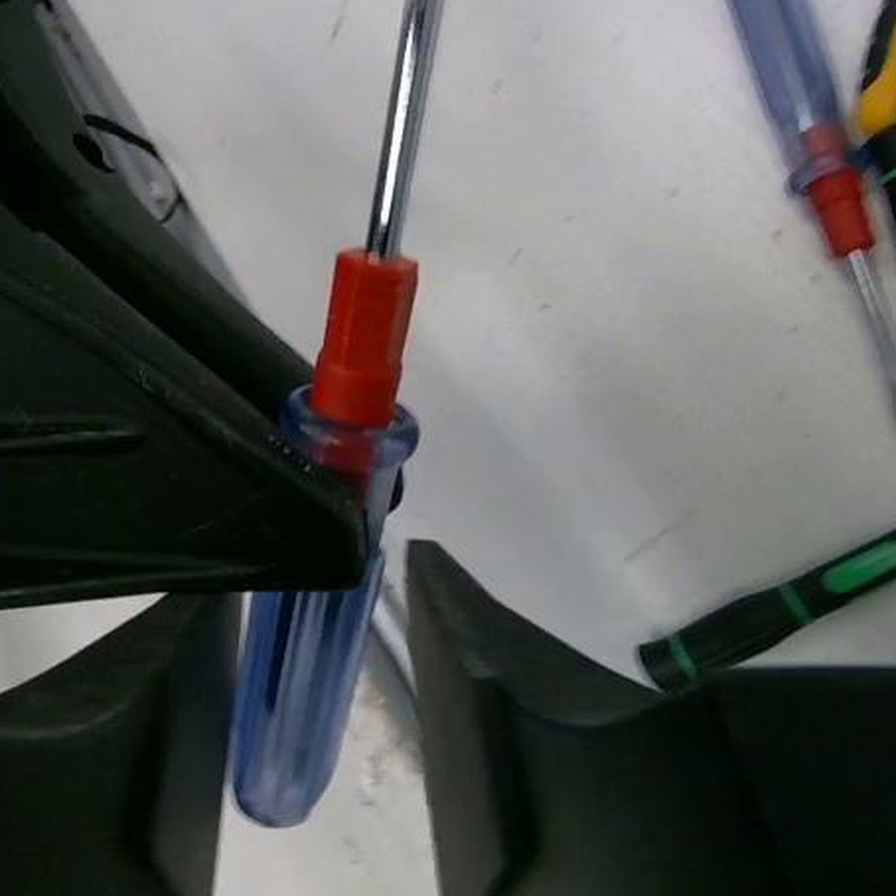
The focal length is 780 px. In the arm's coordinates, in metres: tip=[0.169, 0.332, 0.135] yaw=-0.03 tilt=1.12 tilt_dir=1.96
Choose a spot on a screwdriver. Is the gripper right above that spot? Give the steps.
Screwdriver: pixel (782, 40)
Spot straight below the gripper: (323, 561)
Error right in the picture: about 0.068 m
Error up in the picture: about 0.148 m
Picture right, in the arm's axes = (cos(yaw), sin(yaw)) = (cos(-0.03), sin(-0.03)) = (1.000, -0.030)
Picture up, in the arm's axes = (-sin(yaw), cos(yaw)) = (0.030, 1.000)
Move = error right * picture right + error up * picture up = 0.068 * (1.000, -0.030) + 0.148 * (0.030, 1.000) = (0.072, 0.146) m
Goal = tip + move = (0.169, 0.332) + (0.072, 0.146) = (0.241, 0.478) m
Distance to move = sqrt(0.072^2 + 0.146^2) = 0.163 m
Lined up (within 0.02 m)? 0.163 >= 0.02, so no
